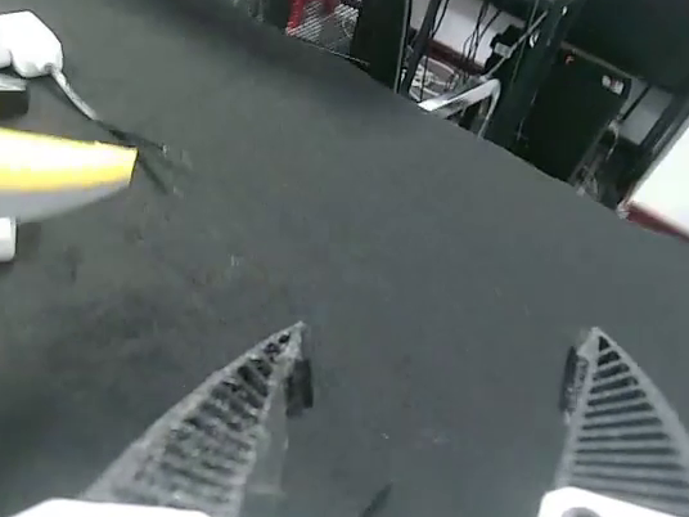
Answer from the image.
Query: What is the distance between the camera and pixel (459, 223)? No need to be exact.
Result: 384 millimetres
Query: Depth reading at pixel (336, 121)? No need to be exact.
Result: 427 millimetres
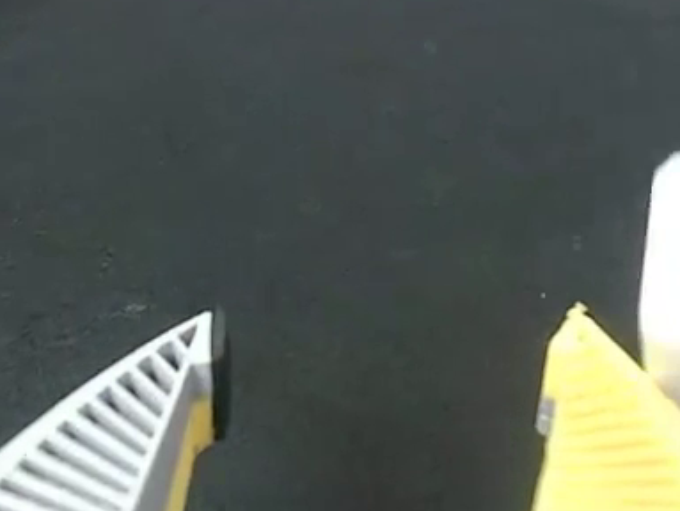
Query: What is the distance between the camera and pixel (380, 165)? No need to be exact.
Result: 300 millimetres
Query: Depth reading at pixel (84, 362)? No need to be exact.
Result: 238 millimetres
